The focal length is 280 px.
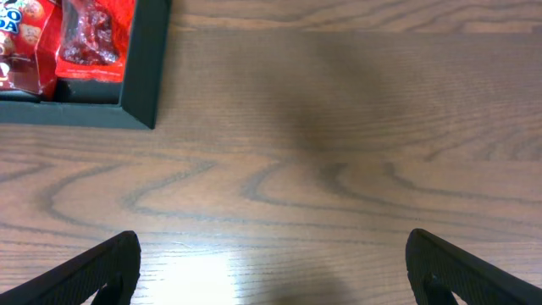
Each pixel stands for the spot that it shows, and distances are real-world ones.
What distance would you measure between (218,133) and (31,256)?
247 millimetres

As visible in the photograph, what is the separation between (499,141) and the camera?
34.6 cm

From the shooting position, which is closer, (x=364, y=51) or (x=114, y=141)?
(x=114, y=141)

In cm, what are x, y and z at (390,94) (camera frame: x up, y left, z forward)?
(7.3, -15.8, 35.4)

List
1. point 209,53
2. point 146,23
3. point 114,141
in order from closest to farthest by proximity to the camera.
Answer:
1. point 146,23
2. point 114,141
3. point 209,53

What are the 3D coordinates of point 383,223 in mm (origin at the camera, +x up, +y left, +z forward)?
(-84, -135, 321)

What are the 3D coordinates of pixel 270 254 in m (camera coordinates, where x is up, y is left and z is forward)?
(-0.117, -0.002, 0.310)

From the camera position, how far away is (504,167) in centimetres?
33.9

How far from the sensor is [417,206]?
1.070 ft

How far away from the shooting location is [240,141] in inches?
13.18

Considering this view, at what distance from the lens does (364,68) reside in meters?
0.360

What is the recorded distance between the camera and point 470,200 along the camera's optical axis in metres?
0.329

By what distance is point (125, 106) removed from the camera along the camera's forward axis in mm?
265

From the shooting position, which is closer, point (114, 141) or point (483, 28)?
point (114, 141)

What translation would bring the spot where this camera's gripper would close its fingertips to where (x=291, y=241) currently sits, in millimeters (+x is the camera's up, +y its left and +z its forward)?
(-68, -27, 219)

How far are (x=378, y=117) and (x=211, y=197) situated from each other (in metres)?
0.229

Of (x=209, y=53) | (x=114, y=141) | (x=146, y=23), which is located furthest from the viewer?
(x=209, y=53)

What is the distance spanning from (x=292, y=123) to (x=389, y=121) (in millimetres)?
124

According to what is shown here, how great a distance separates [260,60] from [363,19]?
0.155 m

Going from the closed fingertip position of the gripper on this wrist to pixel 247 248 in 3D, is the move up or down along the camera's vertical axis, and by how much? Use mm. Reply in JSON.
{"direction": "down", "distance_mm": 75}

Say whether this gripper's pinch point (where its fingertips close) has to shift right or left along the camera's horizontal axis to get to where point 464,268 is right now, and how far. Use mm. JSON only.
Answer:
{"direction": "right", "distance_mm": 48}

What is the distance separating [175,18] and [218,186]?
0.233 m

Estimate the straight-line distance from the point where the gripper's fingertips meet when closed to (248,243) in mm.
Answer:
229

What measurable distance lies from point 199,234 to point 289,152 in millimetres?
141

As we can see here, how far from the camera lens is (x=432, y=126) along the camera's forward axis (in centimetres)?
34.7

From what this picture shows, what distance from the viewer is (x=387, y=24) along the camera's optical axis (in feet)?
1.229

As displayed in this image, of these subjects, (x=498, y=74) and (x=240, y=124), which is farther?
(x=498, y=74)
